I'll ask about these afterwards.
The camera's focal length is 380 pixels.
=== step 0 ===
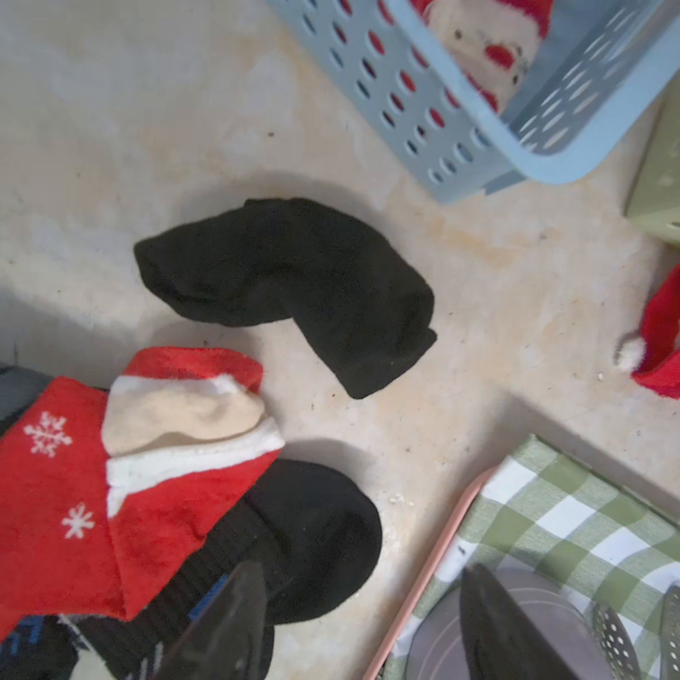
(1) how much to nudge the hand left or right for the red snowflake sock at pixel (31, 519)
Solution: Probably 4.6 in left.
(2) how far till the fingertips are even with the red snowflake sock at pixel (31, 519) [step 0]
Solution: It's 1.4 in.
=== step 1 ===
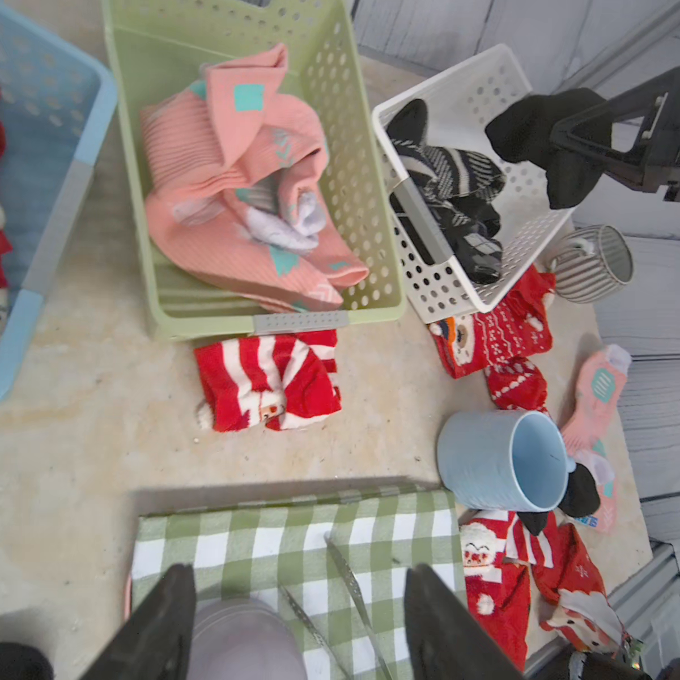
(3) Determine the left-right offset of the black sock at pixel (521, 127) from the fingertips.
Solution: It comes to 7.8 in right.
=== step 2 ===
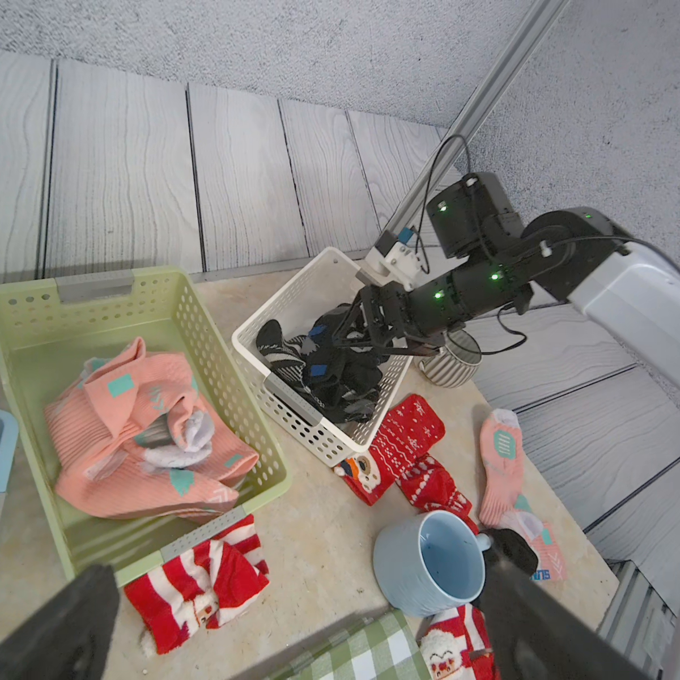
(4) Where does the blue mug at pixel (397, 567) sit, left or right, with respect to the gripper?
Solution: Right, judging by the image.
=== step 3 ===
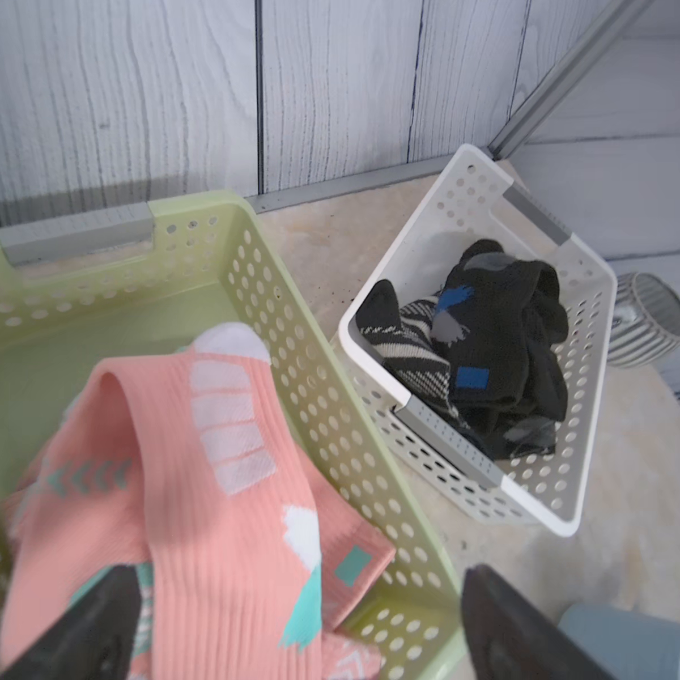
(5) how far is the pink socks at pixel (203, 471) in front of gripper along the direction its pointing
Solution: It's 2.8 in.
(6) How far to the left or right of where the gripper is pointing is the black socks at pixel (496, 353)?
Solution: Best guess: 6.1 in right.
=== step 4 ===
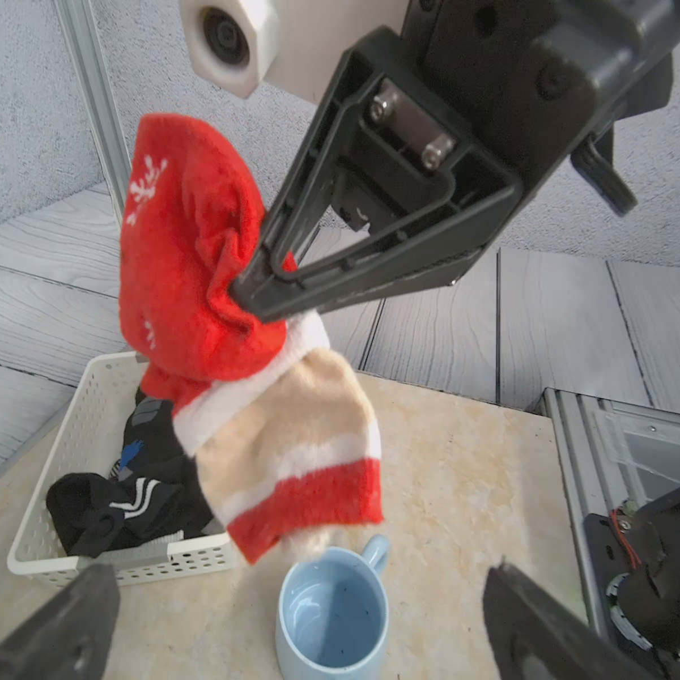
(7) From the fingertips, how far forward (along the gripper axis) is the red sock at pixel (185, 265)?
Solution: Estimated 2.0 in.
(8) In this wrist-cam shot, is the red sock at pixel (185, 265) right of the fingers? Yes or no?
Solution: no
